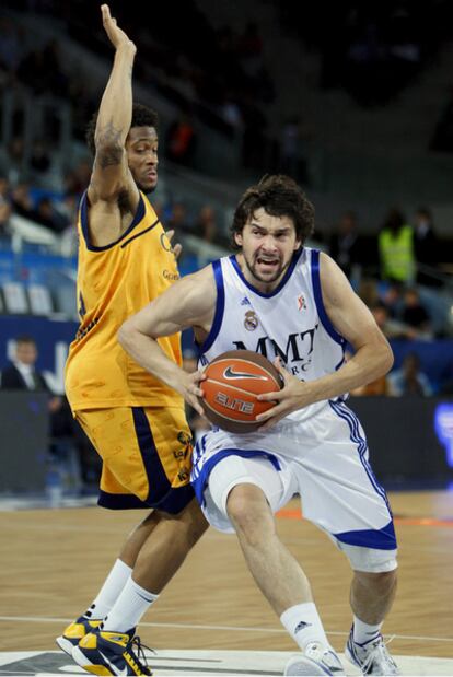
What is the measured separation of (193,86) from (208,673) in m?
22.5

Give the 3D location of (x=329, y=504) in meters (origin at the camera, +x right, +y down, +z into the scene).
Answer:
(0.38, 0.62, 5.20)

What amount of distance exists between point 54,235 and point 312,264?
12859mm

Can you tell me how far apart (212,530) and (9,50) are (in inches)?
517

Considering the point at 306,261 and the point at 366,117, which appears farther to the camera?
the point at 366,117

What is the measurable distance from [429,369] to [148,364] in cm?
1372

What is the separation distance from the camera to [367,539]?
5.21 metres

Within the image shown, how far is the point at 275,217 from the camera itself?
5.24 m

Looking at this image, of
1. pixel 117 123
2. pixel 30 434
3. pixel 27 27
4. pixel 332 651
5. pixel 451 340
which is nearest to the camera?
pixel 332 651

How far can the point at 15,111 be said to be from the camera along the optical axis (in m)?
20.8

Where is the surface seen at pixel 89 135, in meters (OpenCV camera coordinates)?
(-0.59, -0.87, 6.03)

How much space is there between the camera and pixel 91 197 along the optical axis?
5672 mm

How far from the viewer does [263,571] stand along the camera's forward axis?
4.79m

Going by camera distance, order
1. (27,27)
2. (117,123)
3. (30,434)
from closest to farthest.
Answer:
(117,123) < (30,434) < (27,27)

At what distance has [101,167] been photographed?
18.1 ft

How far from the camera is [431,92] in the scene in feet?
96.8

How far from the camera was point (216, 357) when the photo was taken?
5277 millimetres

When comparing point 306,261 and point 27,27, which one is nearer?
point 306,261

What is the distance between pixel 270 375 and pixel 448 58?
2566 cm

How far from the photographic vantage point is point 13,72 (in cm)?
2233

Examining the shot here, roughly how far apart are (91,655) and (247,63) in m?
24.3

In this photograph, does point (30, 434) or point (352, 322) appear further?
point (30, 434)

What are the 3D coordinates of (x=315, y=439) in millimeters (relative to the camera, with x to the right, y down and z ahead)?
(335, 378, 5277)
